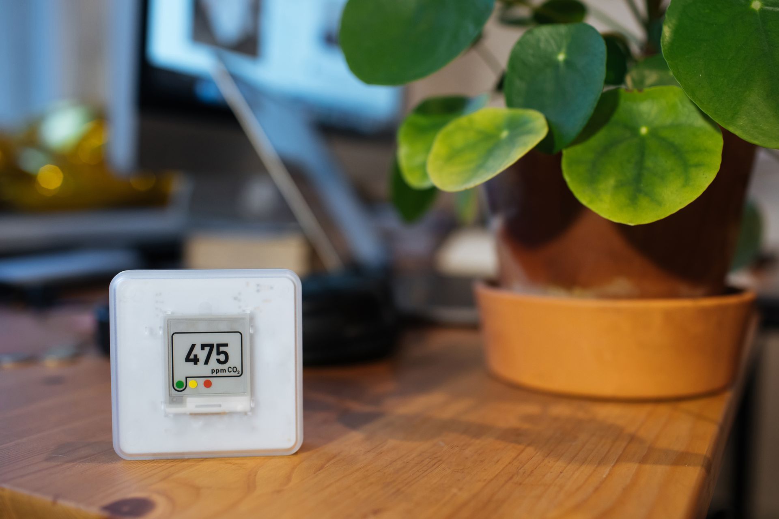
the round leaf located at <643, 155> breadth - 3.0 inches
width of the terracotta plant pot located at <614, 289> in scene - 5.8 inches
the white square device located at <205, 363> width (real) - 3.2 inches
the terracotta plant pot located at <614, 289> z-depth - 17.7 inches
